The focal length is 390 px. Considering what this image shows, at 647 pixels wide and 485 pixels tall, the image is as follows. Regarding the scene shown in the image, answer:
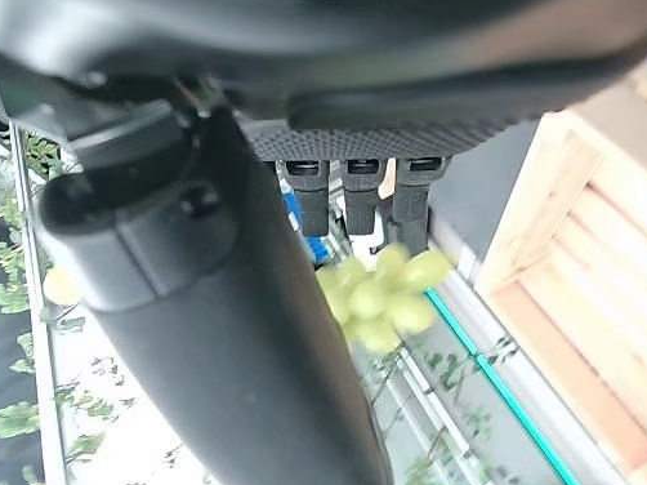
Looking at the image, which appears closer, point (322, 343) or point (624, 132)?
point (322, 343)

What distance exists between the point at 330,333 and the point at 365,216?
10.7cm

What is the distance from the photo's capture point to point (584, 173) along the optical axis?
0.493 m

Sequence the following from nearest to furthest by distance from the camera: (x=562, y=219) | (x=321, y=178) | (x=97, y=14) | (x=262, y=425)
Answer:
(x=97, y=14) < (x=262, y=425) < (x=321, y=178) < (x=562, y=219)

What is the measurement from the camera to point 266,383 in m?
0.061

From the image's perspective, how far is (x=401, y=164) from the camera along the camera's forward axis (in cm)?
14.9

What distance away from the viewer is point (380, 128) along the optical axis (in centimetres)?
7.0

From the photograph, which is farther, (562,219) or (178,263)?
(562,219)

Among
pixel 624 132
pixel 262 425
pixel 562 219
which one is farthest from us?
pixel 562 219

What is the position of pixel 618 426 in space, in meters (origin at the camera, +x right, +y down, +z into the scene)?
(0.422, 0.264, 0.549)

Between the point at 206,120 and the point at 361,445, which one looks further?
the point at 361,445

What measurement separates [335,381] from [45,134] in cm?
6.0

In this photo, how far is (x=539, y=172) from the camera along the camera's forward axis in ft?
1.427

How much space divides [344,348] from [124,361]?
0.042m

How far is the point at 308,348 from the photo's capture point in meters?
0.065

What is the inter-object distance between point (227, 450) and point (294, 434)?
0.040ft

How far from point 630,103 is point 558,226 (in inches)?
11.91

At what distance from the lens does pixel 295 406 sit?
0.066 metres

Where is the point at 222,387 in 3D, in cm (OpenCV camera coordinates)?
(-1.6, 2.3, 5.9)

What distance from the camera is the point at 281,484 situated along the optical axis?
7.3cm

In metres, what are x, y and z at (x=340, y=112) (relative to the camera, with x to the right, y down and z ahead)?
(0.003, -0.019, 0.061)

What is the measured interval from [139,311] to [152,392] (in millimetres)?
18

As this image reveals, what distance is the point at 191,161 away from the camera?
0.052m
